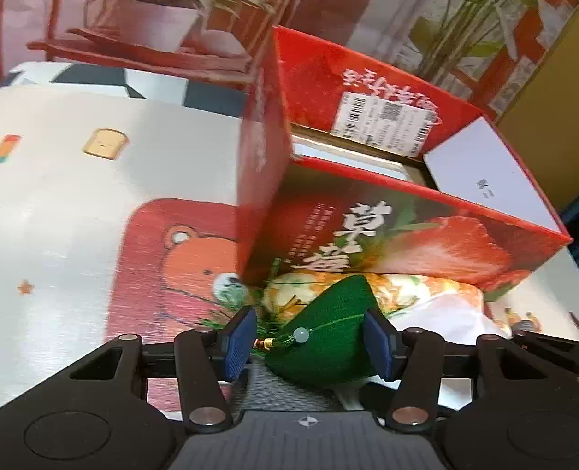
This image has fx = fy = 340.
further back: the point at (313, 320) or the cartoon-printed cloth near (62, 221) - the cartoon-printed cloth near (62, 221)
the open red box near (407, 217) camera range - 203mm
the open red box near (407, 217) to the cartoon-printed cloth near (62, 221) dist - 251mm
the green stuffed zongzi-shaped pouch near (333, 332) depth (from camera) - 151mm
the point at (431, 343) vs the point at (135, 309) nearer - the point at (431, 343)
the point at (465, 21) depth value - 449mm
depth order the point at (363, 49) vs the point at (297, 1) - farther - the point at (363, 49)
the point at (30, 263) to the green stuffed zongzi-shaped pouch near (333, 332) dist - 213mm
